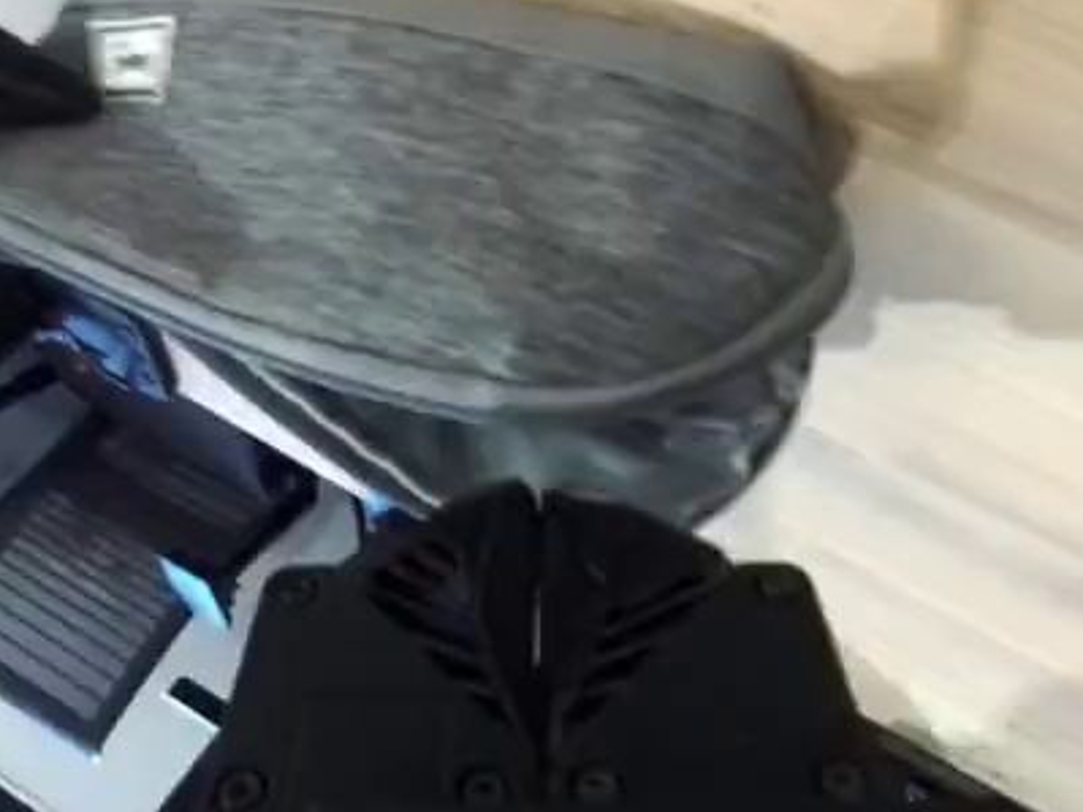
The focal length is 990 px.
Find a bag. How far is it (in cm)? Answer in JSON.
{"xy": [460, 207], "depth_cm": 19.9}
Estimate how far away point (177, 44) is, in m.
0.242
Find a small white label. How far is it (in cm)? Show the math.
Location: (128, 39)
Endpoints: (133, 20), (133, 99)
Span in the image = 99 - 20 = 79 px
True span ≈ 2.0 cm
Depth = focal length × true span / span in the image = 990 × 2.0 / 79 = 25.1 cm
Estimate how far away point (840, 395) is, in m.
0.271
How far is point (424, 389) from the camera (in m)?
0.192
